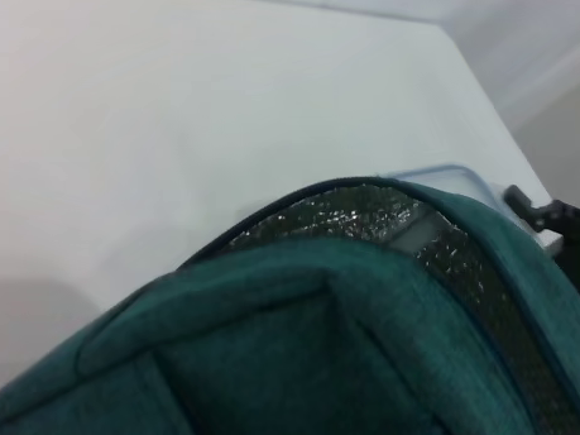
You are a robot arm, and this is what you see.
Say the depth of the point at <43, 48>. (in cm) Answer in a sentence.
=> The depth of the point at <43, 48> is 41.1 cm.
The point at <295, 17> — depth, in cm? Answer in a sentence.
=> The z-distance from the camera to the point at <295, 17> is 61.6 cm.
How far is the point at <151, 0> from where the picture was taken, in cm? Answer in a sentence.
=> The point at <151, 0> appears at a camera distance of 49.6 cm.
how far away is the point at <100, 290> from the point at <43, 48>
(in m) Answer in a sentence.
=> The vector from the point at <43, 48> to the point at <100, 290> has a length of 0.138 m.
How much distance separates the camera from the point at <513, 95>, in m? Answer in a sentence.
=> In camera coordinates, the point at <513, 95> has a depth of 1.329 m.
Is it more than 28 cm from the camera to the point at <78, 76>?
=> Yep.
